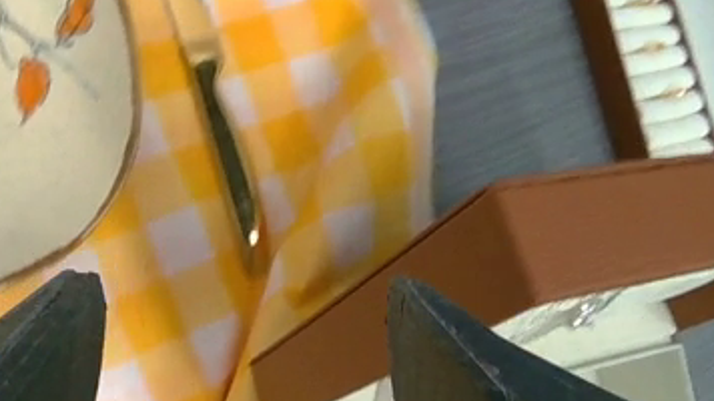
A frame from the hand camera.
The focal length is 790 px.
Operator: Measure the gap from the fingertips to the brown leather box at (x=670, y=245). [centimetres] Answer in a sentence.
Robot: Measured at the fingertips, my distance to the brown leather box at (x=670, y=245) is 10.4 cm.
